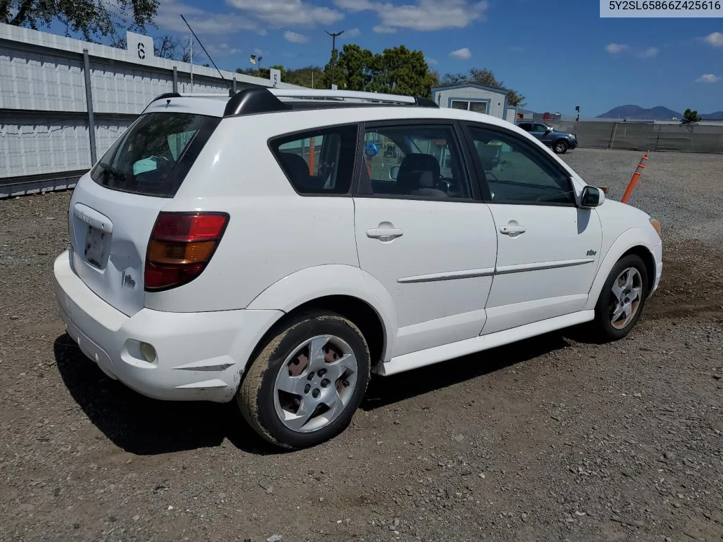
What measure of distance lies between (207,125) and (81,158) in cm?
828

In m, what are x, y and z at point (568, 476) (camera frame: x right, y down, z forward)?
(1.08, 1.07, 3.07)

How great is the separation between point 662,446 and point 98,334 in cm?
314

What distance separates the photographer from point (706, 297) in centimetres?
630

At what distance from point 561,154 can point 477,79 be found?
139 ft

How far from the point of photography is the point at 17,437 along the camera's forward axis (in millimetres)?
3127

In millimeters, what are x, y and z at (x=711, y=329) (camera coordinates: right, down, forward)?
(3190, 537, 5354)

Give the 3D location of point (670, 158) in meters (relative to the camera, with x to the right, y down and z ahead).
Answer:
(14.34, -5.20, 27.17)

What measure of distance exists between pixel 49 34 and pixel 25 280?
5.23 m

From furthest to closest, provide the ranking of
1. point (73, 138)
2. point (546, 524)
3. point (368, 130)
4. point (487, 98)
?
point (487, 98) > point (73, 138) > point (368, 130) > point (546, 524)

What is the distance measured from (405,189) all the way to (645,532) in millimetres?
2098

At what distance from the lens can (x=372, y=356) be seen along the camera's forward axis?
351 centimetres

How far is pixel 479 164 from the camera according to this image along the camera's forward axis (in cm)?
378

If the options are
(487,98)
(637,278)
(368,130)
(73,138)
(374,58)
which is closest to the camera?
(368,130)

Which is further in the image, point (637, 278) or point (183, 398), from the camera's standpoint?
point (637, 278)

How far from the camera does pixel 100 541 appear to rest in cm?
244

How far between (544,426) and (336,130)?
2157 millimetres

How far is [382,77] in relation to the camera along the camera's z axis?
5343 centimetres

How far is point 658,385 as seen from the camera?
4187 mm

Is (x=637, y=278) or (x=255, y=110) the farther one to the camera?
(x=637, y=278)

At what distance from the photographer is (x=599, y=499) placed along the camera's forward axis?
9.48 feet

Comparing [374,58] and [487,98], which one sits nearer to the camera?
[487,98]

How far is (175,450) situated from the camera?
3.13 m
